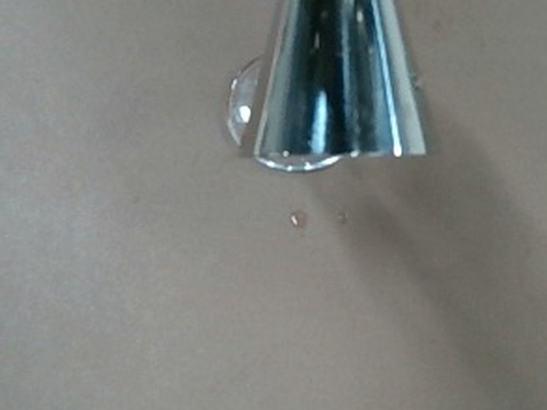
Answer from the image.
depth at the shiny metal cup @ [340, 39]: 5.4 inches
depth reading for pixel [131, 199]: 13.1 inches
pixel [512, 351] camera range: 11.9 inches
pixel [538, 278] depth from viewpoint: 12.4 inches
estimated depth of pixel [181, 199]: 13.1 inches
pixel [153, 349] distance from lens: 11.9 inches
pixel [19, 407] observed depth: 11.6 inches
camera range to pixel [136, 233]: 12.8 inches
